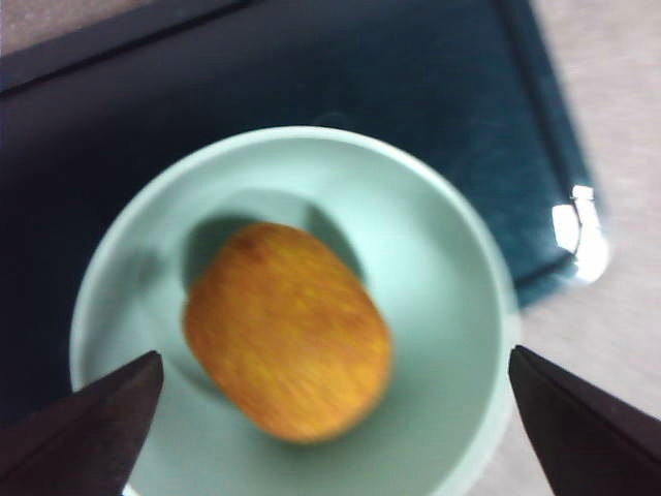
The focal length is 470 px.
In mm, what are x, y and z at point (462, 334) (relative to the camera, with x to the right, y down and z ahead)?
(42, 29, 157)

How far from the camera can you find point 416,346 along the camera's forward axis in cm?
17.5

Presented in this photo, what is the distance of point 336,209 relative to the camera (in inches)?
7.10

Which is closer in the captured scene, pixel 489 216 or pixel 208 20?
pixel 208 20

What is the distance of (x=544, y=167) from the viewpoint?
20.4 centimetres

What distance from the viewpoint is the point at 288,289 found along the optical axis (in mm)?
144

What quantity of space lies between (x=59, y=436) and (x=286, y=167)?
103 mm

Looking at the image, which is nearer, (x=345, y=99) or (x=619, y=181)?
(x=345, y=99)

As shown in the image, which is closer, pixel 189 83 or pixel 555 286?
pixel 189 83

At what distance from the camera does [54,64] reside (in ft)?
0.535

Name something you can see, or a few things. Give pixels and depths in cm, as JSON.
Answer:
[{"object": "rounded orange-brown fruit", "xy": [286, 331], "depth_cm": 14.1}]

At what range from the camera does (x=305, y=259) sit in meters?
0.150

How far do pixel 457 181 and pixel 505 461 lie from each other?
0.129m

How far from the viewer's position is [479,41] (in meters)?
0.194

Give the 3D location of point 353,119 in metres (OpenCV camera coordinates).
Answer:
(0.006, -0.052, 0.187)

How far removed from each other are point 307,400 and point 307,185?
0.076 m

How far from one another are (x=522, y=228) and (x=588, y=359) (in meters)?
0.072

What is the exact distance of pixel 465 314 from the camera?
0.512ft
